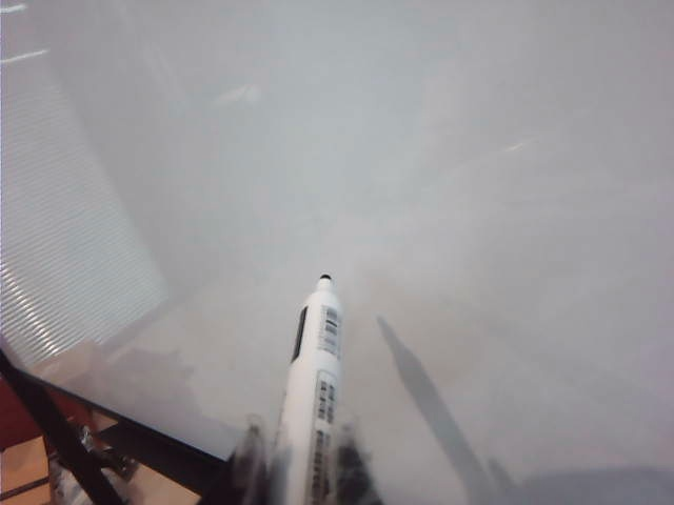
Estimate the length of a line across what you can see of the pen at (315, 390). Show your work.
True size ≈ 1.3 cm
Endpoints: (286, 388), (337, 392)
Size in pixels = √((337 − 286)² + (392 − 388)²) = 51 px
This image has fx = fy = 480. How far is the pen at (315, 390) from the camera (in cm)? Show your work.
Depth = focal length × true size / size in pixels = 480 × 1.3 / 51 = 12.2 cm
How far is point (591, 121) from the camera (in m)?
0.137
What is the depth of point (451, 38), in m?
0.149
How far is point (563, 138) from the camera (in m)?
0.143
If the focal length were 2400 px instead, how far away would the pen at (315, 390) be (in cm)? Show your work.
Depth = focal length × true size / size in pixels = 2400 × 1.3 / 51 = 61.2 cm
